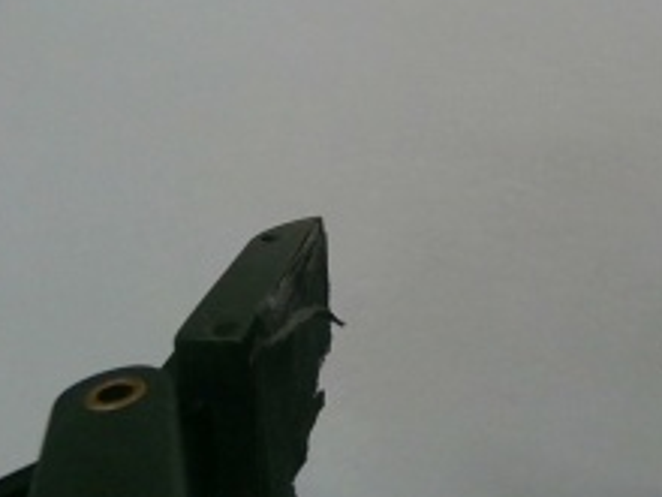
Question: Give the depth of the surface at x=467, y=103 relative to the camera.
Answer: 229 mm

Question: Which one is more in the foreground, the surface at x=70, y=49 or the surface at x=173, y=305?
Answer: the surface at x=173, y=305

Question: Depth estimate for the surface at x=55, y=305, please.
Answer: 243 mm

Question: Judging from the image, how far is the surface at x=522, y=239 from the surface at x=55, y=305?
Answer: 160 mm

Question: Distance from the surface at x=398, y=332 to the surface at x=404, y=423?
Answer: 27 mm

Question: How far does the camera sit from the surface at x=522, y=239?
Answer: 193 mm

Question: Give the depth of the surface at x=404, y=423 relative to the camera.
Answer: 176 mm

